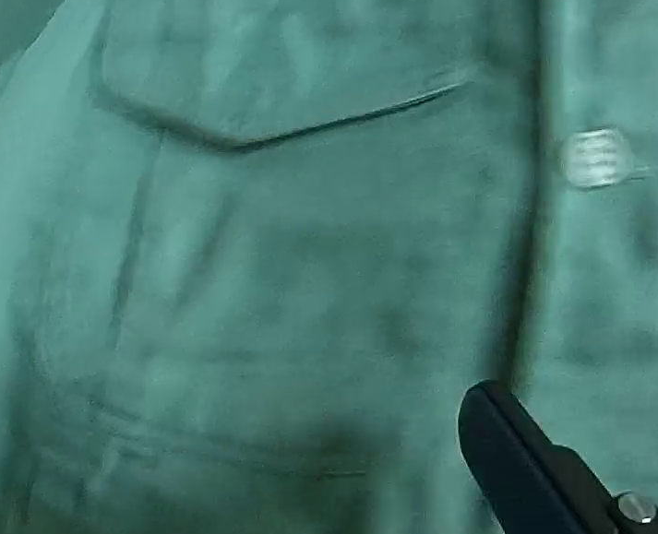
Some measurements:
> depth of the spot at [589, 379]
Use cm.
14.4 centimetres
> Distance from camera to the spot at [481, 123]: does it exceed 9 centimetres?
yes
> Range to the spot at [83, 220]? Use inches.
7.7 inches
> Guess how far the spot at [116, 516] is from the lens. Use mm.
169 millimetres
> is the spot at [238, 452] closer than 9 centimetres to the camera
no
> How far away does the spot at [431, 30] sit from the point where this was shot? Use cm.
17.3 centimetres
